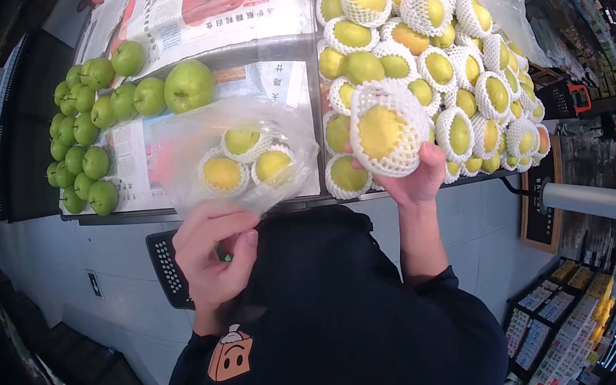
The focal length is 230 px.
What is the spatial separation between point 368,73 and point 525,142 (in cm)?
41.8

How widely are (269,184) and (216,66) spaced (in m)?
0.26

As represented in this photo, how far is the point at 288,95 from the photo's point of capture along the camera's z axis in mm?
396

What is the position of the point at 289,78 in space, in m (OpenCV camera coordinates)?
(-0.036, -0.207, 0.382)

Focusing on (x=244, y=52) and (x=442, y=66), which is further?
(x=244, y=52)

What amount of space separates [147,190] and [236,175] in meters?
0.23

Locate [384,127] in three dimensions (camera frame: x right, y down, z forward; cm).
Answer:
(7.0, -5.9, 19.8)

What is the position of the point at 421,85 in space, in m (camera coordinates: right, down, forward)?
(0.208, -0.195, 0.354)

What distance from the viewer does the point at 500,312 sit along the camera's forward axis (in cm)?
147.4

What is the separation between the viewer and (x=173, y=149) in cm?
24.9

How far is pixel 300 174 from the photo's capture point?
0.32 meters

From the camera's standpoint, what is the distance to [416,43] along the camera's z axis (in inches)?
12.38

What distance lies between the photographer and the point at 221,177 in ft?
1.21

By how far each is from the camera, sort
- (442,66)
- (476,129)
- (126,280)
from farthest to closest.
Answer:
1. (126,280)
2. (476,129)
3. (442,66)

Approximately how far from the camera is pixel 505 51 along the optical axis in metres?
0.26

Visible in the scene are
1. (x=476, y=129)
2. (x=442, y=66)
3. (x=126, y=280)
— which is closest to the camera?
(x=442, y=66)

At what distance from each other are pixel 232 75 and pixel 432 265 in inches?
19.49

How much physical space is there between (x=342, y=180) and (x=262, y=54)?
0.905ft

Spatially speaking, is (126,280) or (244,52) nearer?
(244,52)

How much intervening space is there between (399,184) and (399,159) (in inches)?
3.20

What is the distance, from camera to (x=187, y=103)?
325 mm

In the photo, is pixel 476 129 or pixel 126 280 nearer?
pixel 476 129

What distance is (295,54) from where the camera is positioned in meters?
0.37
